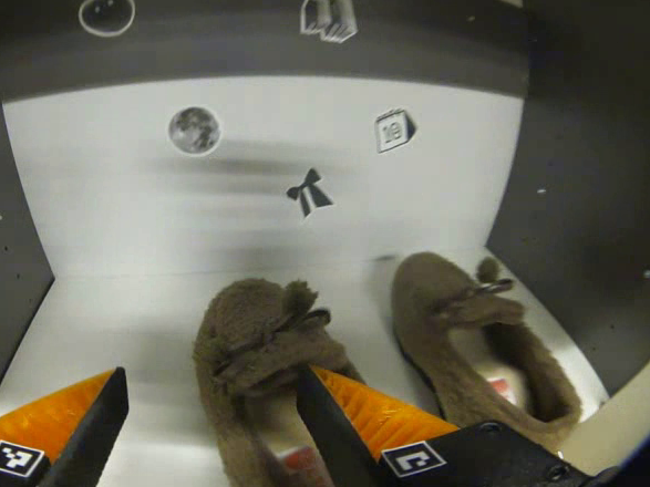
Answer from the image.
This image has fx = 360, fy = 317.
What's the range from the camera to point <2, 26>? Close to 118 mm.
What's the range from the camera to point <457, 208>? Close to 353 mm.
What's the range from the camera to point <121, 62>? Close to 174 mm.
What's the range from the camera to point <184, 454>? Close to 168 mm.
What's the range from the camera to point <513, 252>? Close to 349 mm.
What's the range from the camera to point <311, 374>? Close to 162 mm.
